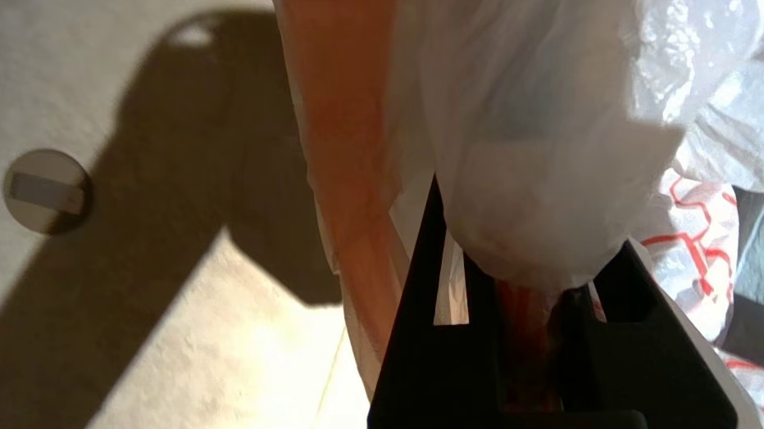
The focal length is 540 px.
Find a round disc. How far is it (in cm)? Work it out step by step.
Position in the image: (46, 191)
Opposite edges: (2, 192), (92, 192)
Apparent size = 92 − 2 = 90 px
Real size ≈ 6.3 cm
Depth = focal length × real size ÷ apparent size = 540 × 6.3 ÷ 90 = 37.8 cm
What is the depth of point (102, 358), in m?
0.39
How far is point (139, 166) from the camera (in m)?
0.37
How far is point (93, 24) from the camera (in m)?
0.36
